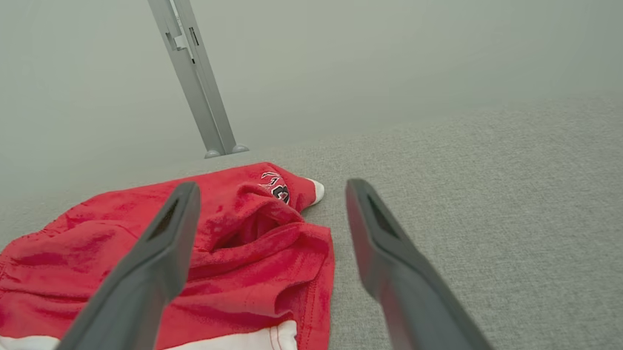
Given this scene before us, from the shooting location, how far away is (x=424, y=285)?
7.7 cm

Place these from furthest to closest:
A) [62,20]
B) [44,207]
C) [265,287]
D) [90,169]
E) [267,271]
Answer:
[90,169]
[62,20]
[44,207]
[267,271]
[265,287]

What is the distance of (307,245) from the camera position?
0.27 m

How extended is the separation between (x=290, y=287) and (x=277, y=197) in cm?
6.8

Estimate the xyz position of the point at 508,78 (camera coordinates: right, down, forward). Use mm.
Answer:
(361, -180, 718)

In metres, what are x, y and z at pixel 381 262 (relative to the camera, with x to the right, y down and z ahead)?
(0.015, 0.019, 0.083)

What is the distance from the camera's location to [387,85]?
0.72 metres

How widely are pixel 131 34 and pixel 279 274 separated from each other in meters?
0.64

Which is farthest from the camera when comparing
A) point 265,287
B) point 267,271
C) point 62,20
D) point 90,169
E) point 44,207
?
point 90,169

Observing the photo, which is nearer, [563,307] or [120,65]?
[563,307]

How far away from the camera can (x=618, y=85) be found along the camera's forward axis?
28.43 inches

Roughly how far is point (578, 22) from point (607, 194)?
0.52m

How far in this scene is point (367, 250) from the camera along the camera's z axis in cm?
8.9

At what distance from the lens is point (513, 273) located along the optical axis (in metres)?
0.25

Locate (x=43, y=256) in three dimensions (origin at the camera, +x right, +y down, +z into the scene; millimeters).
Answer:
(-225, 70, 279)

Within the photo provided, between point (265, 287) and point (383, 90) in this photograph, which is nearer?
point (265, 287)

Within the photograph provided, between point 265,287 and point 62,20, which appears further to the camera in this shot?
point 62,20

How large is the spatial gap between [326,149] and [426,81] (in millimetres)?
377

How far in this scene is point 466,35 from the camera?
2.222ft

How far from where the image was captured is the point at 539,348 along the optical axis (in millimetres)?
205

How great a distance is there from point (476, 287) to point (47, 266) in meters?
0.33

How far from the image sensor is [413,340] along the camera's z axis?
70 millimetres

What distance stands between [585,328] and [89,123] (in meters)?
0.88
